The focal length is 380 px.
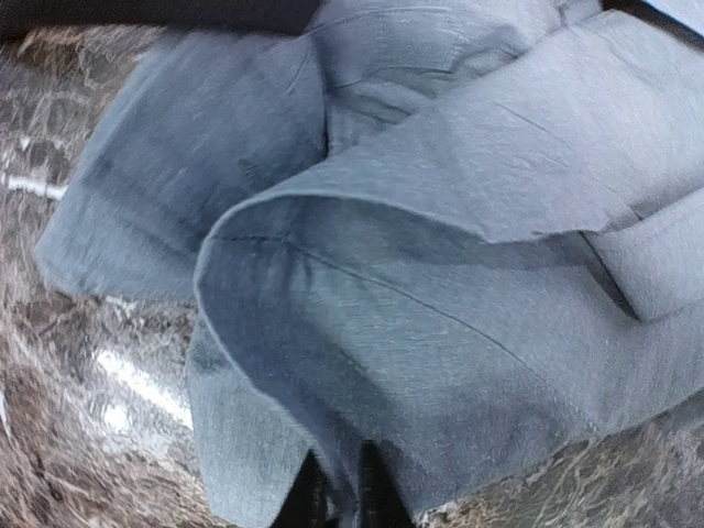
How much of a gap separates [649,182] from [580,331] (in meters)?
0.067

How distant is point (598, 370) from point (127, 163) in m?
0.155

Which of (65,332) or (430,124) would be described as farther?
(65,332)

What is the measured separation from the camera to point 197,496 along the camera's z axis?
0.134 m

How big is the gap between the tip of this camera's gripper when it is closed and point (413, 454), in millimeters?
25

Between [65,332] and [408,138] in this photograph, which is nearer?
[408,138]

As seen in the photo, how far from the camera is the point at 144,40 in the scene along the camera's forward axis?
16.6cm

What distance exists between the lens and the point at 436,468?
4.19 inches

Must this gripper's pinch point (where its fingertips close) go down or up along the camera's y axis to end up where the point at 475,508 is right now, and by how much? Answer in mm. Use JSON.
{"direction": "down", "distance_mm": 55}

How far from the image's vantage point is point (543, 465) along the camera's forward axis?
136 mm

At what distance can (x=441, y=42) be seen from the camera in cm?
12.2

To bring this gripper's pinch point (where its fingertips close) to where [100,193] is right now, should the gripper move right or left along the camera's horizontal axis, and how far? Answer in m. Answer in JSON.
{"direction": "left", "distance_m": 0.055}

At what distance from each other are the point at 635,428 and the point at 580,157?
0.140 m

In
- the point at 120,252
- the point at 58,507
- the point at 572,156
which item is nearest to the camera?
the point at 120,252

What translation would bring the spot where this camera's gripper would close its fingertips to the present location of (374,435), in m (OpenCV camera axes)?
(0.009, -0.002, 0.009)

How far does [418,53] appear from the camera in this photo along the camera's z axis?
125 mm

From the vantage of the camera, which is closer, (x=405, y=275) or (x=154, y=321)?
(x=405, y=275)

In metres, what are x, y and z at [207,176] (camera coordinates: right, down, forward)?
(-0.033, -0.022, 0.087)

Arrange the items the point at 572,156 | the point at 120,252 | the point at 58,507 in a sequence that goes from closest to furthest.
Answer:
the point at 120,252 → the point at 572,156 → the point at 58,507

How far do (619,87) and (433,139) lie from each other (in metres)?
0.094

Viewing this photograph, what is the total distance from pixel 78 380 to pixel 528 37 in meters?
0.242

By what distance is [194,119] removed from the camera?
3.10 inches

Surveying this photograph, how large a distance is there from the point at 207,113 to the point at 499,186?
7.9 centimetres

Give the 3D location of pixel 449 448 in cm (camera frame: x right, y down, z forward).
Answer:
(3.4, 5.8, 10.7)

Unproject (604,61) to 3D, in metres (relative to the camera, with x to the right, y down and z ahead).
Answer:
(0.109, -0.085, 0.114)

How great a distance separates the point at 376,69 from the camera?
0.127m

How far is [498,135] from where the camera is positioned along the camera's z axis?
10.3 centimetres
